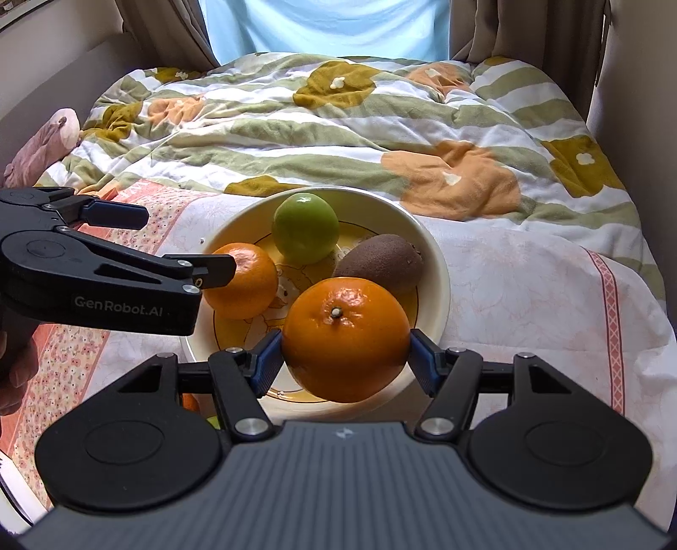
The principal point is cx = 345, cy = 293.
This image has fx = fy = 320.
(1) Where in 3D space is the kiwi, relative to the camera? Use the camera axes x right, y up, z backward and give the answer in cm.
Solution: (3.3, 0.0, -21.4)
